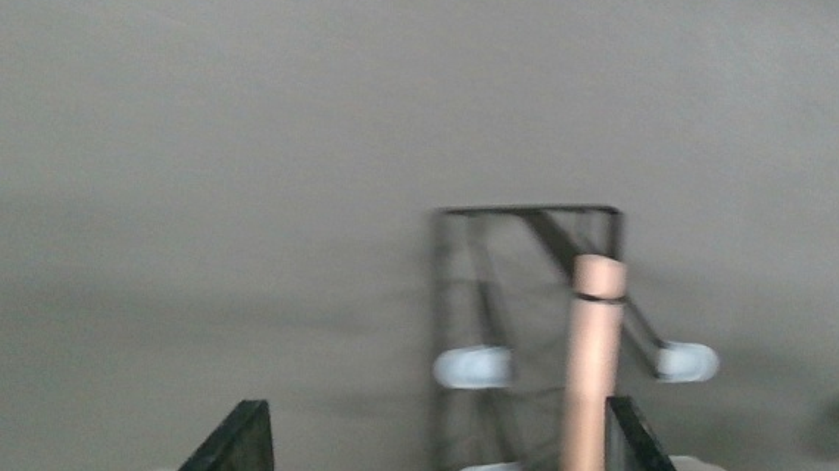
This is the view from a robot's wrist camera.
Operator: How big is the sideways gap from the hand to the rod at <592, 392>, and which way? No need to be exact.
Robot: Right: 60 mm.
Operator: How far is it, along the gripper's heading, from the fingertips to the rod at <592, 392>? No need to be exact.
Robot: 77 mm.
